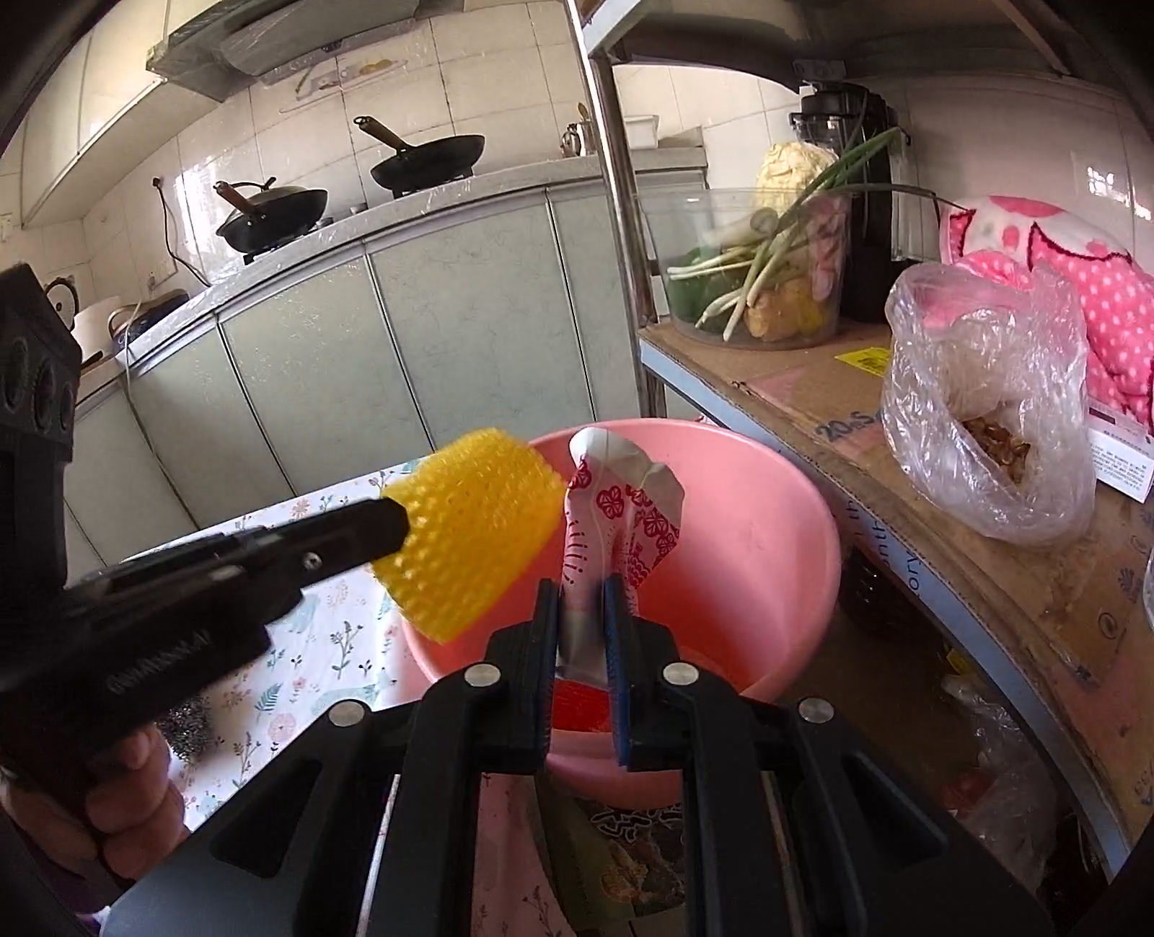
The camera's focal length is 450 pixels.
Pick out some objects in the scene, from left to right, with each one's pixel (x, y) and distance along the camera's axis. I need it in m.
black frying pan: [272, 217]; 0.765 m
black frying pan: [420, 167]; 0.840 m
white box: [640, 130]; 0.731 m
clear plastic vegetable bin: [740, 268]; 0.348 m
pink plastic basin: [746, 593]; 0.299 m
cauliflower: [787, 168]; 0.294 m

